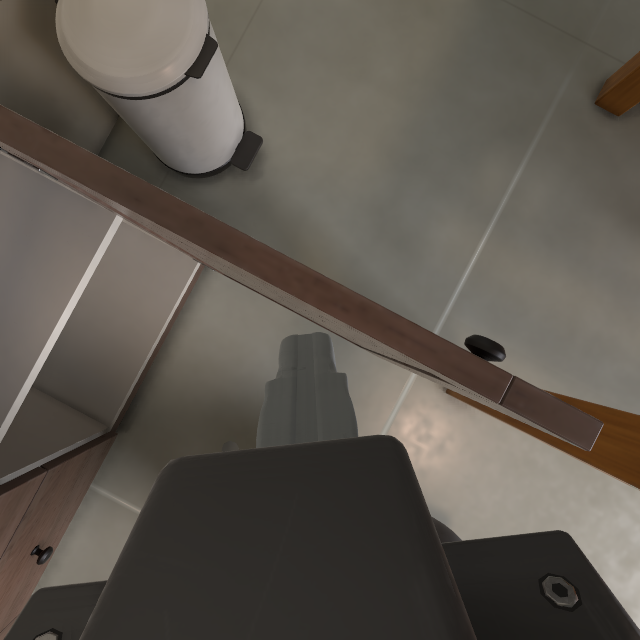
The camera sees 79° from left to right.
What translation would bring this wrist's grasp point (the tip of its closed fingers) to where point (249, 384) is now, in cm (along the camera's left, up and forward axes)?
(17.3, -15.0, 80.9)

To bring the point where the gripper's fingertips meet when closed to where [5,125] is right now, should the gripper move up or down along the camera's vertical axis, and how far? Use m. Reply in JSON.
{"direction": "up", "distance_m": 0.118}

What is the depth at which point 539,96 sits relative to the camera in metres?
1.002

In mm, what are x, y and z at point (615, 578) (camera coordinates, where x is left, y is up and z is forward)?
(-746, -653, 973)

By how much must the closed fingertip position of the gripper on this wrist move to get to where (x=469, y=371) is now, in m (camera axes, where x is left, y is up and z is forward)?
(-0.086, -0.014, 0.038)

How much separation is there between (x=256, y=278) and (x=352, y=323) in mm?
64

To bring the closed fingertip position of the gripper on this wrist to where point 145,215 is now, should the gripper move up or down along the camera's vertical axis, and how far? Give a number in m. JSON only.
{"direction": "up", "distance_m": 0.070}

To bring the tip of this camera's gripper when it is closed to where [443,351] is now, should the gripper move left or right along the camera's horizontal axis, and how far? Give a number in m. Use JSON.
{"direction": "right", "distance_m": 0.072}

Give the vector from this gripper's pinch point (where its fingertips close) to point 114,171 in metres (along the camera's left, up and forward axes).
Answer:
(0.105, 0.094, 0.040)

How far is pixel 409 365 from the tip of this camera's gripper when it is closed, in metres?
0.266

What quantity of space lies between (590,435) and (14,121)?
1.157 feet

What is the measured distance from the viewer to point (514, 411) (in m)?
0.206

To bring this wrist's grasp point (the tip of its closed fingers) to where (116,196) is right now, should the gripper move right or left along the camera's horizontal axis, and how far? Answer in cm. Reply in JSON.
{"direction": "left", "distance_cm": 10.4}

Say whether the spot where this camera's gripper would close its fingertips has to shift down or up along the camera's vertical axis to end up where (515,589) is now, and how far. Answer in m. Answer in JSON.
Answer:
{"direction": "down", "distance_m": 0.022}

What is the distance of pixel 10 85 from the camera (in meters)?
0.707

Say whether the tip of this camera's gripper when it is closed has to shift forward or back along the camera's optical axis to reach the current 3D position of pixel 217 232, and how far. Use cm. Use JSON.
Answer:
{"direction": "forward", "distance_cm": 3.9}

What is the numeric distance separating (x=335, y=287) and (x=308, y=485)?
6.65 inches

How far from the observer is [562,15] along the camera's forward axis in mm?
1008

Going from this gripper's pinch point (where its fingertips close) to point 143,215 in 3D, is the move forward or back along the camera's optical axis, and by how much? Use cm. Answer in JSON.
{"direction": "forward", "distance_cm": 3.9}

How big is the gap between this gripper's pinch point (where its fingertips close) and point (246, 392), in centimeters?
84.6
